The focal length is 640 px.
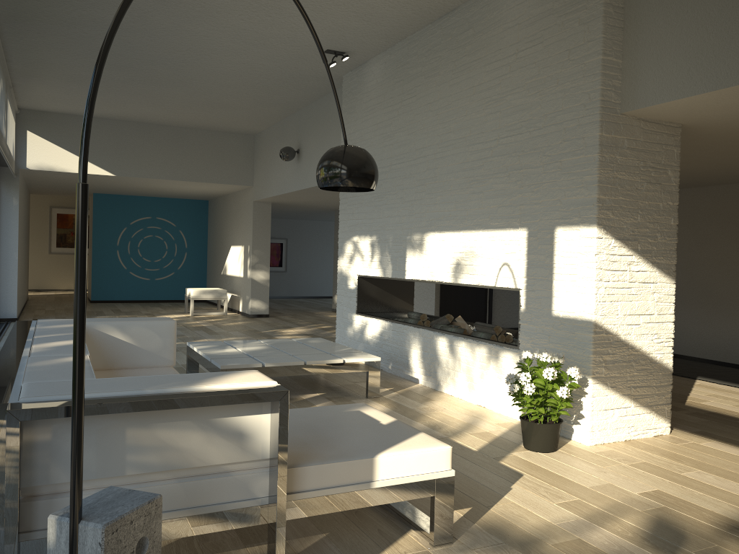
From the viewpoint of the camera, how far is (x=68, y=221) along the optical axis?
1602 centimetres

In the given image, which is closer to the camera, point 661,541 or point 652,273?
point 661,541

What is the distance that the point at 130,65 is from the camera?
6844 millimetres

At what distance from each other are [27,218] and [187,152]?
413cm

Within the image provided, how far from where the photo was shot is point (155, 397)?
1.85 m

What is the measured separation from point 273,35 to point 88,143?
15.7 feet

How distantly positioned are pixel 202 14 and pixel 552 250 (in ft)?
11.4

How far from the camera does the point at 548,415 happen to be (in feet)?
11.8

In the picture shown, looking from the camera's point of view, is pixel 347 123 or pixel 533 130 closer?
pixel 533 130

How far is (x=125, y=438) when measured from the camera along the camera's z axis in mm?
1871

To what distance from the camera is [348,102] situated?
6.87m

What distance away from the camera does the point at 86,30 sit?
5.80 m

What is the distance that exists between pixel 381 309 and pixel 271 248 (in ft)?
30.1

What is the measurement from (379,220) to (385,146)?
70 cm

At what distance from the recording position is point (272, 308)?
41.8 feet

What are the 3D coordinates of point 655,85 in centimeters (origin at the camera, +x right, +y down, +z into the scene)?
(159, -102, 355)

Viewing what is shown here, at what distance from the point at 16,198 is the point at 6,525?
8.69 metres

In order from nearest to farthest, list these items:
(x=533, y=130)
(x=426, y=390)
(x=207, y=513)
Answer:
(x=207, y=513)
(x=533, y=130)
(x=426, y=390)

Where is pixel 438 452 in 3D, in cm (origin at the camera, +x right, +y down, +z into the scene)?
(25, 68, 236)

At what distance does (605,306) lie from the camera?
148 inches

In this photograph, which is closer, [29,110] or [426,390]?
[426,390]

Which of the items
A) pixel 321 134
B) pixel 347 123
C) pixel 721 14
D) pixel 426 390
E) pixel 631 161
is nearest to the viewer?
pixel 721 14

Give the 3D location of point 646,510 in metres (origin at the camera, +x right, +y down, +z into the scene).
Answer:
(1.20, 1.05, 2.78)
